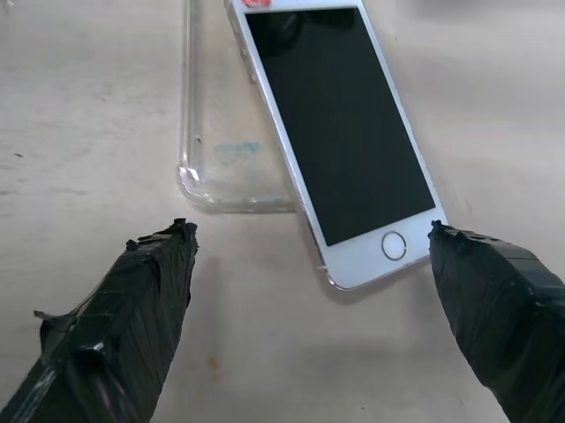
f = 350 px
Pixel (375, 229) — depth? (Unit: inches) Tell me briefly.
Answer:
The camera is separated from pixel (375, 229) by 4.9 inches.
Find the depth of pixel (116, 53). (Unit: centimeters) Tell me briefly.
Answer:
Along the camera's viewing axis, pixel (116, 53) is 12.9 centimeters out.
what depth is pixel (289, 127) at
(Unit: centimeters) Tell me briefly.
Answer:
The estimated depth of pixel (289, 127) from the camera is 12.6 centimeters.
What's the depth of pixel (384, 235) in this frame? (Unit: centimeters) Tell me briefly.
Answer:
The camera is separated from pixel (384, 235) by 12.5 centimeters.
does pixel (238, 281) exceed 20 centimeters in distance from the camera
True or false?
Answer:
false
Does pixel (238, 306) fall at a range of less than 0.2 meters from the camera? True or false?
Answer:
true
